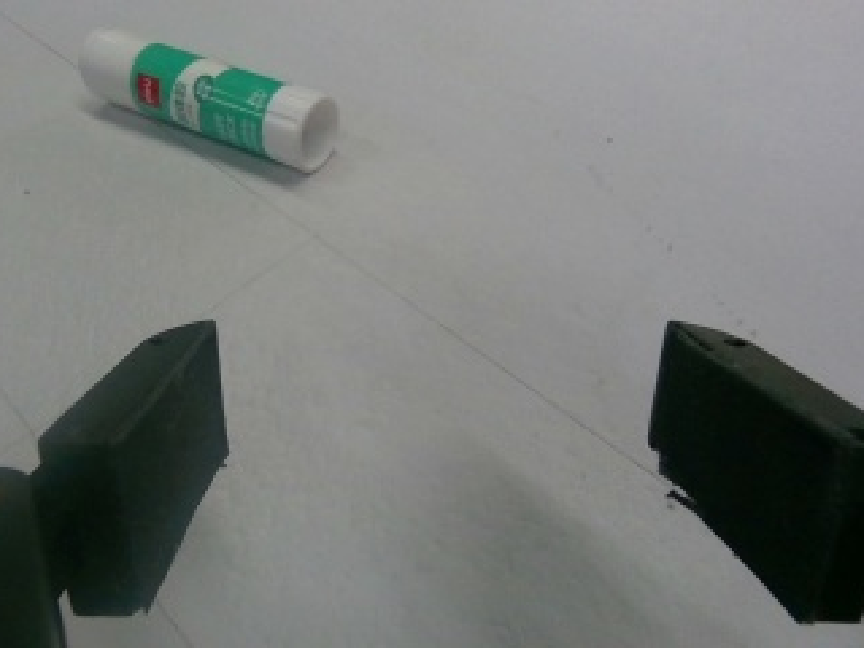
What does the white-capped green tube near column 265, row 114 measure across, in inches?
Around 0.9 in.
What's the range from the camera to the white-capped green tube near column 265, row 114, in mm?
Around 185 mm.
